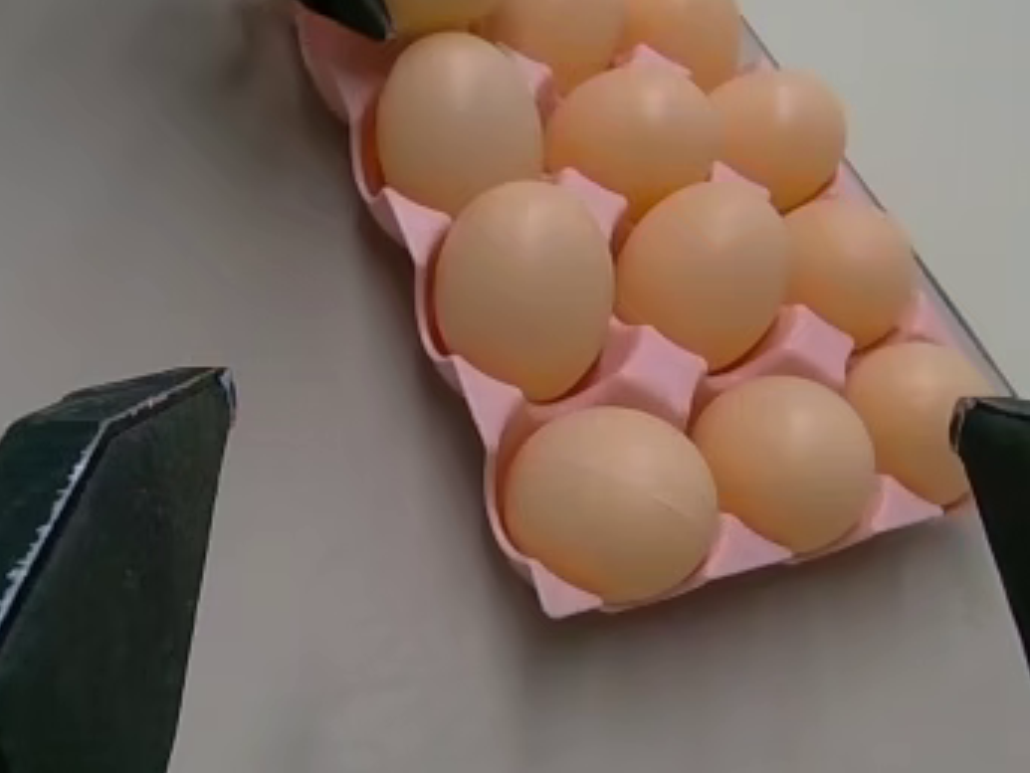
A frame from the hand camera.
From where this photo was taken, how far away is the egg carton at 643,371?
0.253 m
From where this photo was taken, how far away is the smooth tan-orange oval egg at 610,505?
0.220 m
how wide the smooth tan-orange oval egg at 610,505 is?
0.040 m
